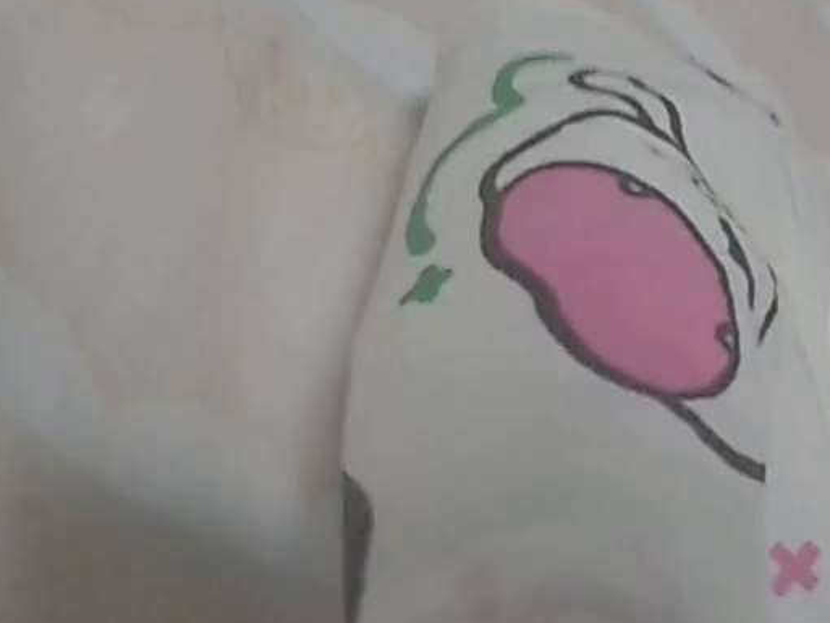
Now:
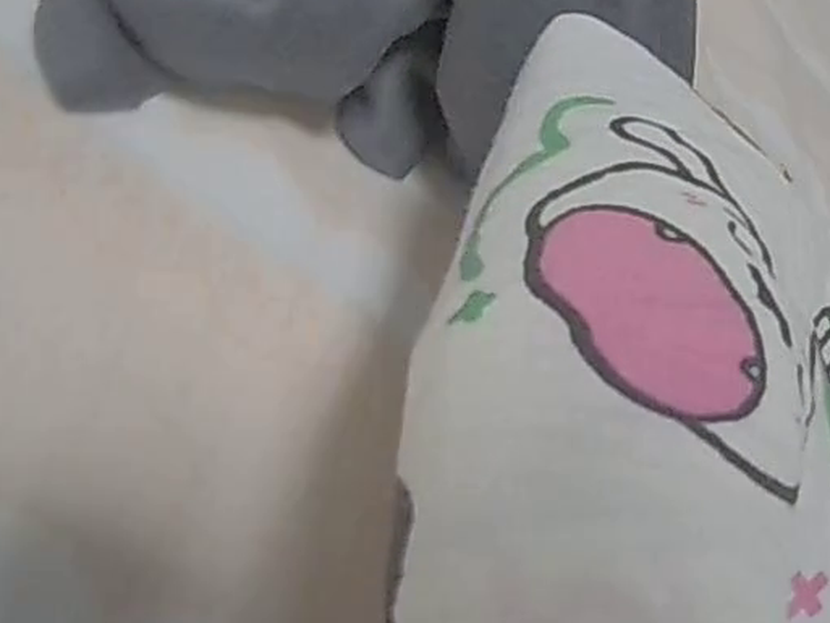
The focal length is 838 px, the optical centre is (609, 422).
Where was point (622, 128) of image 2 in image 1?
moved
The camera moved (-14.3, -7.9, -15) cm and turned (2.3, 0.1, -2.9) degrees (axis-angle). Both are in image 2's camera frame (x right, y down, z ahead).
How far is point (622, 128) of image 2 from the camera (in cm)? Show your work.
Match in image 1: it moved, so can't triangulate
Estimated depth ≈ 10.1 cm
